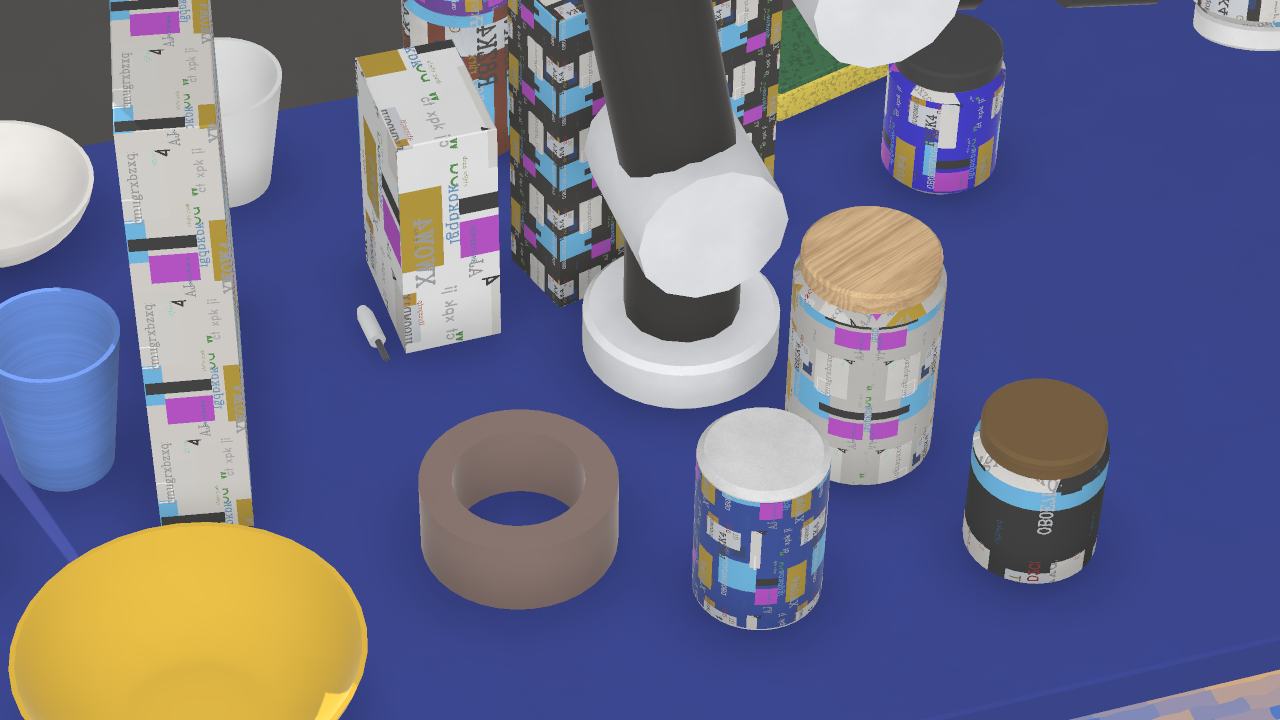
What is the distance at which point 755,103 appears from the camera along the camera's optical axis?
6.646 ft

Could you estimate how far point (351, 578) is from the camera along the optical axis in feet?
6.103

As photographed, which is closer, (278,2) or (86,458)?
(86,458)

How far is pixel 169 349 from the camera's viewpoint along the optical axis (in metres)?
1.789

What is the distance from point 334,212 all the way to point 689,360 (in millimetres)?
288

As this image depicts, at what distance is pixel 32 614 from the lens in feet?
5.778

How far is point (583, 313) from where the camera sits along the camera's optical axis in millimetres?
1983

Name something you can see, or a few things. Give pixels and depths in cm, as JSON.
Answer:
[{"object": "jar", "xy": [946, 110], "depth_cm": 206.6}]

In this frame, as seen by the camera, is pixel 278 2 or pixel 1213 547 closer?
pixel 1213 547

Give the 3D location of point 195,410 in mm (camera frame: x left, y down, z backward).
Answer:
(248, 28, -1822)

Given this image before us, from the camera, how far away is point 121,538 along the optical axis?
180.1cm

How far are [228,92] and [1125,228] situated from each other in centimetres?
58.6

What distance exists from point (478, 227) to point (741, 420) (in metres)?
0.242

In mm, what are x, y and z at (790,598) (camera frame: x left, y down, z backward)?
(-84, 133, -1818)

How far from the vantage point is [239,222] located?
6.857 feet

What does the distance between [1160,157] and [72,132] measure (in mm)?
890

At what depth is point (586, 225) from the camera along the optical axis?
2.001 m

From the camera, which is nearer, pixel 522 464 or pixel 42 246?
pixel 522 464
